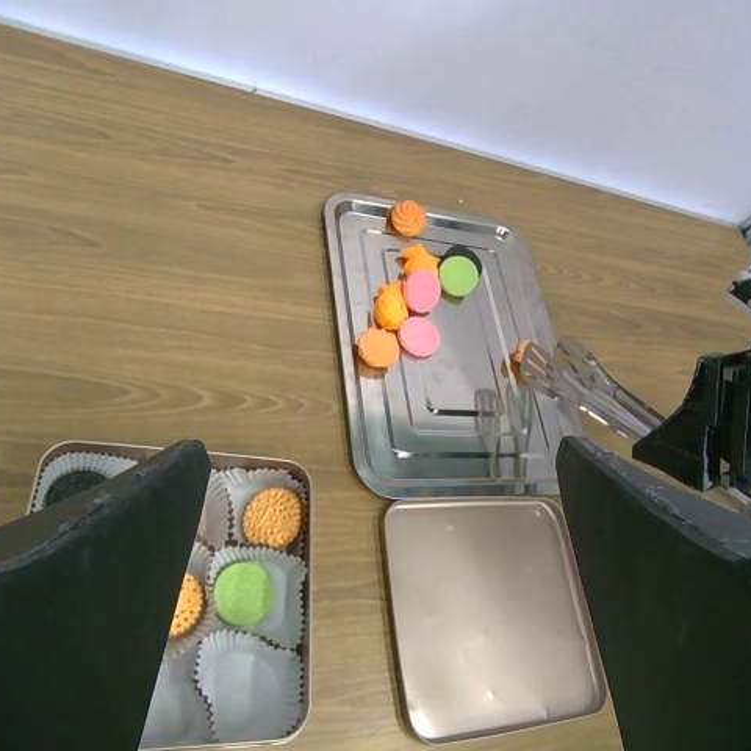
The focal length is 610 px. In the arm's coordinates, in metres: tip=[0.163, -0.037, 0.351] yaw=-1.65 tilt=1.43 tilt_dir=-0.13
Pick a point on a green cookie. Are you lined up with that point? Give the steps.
Green cookie: at (244, 587)
Going straight down, the gripper lands at: (218, 633)
Gap right in the picture ≈ 0.014 m
Gap up in the picture ≈ 0.032 m
Picture right, in the arm's axes = (cos(yaw), sin(yaw)) = (cos(-1.65), sin(-1.65)) = (-0.079, -0.997)
Picture up, in the arm's axes = (-sin(yaw), cos(yaw)) = (0.997, -0.079)
Move = gap right × picture right + gap up × picture up = 0.014 × (-0.079, -0.997) + 0.032 × (0.997, -0.079) = (0.031, -0.016) m
New position = tip + move = (0.163, -0.037) + (0.031, -0.016) = (0.194, -0.053) m
Distance to move = √(0.031² + (-0.016)²) = 0.035 m
Lined up (within 0.02 m)? 0.035 ≥ 0.02, so no
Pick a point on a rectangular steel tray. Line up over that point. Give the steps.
Rectangular steel tray: at (446, 426)
Going straight down, the gripper lands at: (218, 633)
Gap right in the picture ≈ 0.189 m
Gap up in the picture ≈ 0.197 m
Picture right, in the arm's axes = (cos(yaw), sin(yaw)) = (cos(-1.65), sin(-1.65)) = (-0.079, -0.997)
Picture up, in the arm's axes = (-sin(yaw), cos(yaw)) = (0.997, -0.079)
Move = gap right × picture right + gap up × picture up = 0.189 × (-0.079, -0.997) + 0.197 × (0.997, -0.079) = (0.181, -0.204) m
New position = tip + move = (0.163, -0.037) + (0.181, -0.204) = (0.344, -0.241) m
Distance to move = √(0.181² + (-0.204)²) = 0.273 m
Lined up to begin with (within 0.02 m)? 0.273 ≥ 0.02, so no
